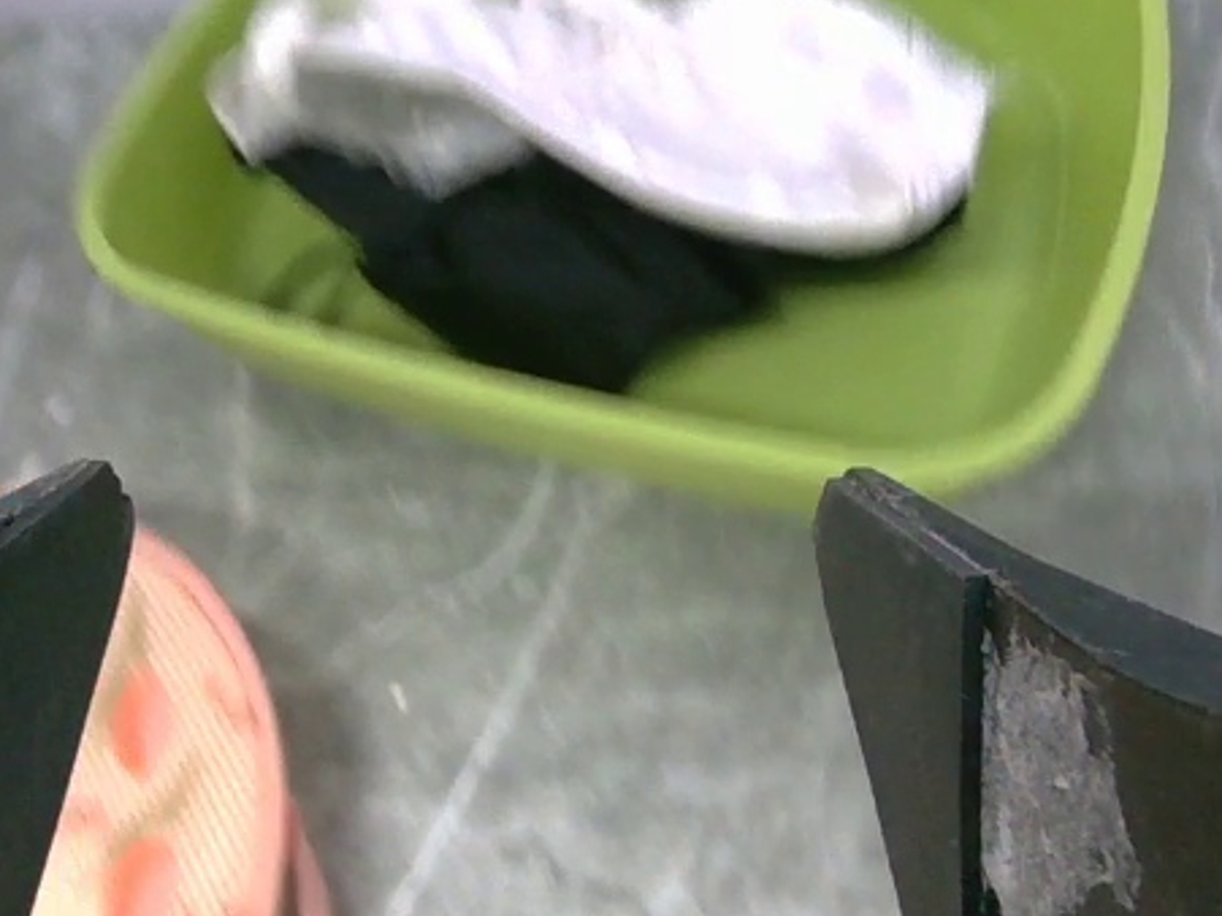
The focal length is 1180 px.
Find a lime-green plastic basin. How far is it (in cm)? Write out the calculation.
Position in the image: (919, 367)
Opposite edges: (158, 50), (1145, 240)
Size in the image = sqrt((1145 - 158)^2 + (240 - 50)^2) = 1005 px
Real size ≈ 36.2 cm
Depth = focal length * real size / size in the image = 1180 * 36.2 / 1005 = 42.5 cm
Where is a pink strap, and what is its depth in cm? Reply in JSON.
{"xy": [312, 903], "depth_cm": 33.8}
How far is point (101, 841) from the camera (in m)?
0.342
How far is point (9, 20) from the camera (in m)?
0.640
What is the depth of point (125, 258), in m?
0.420
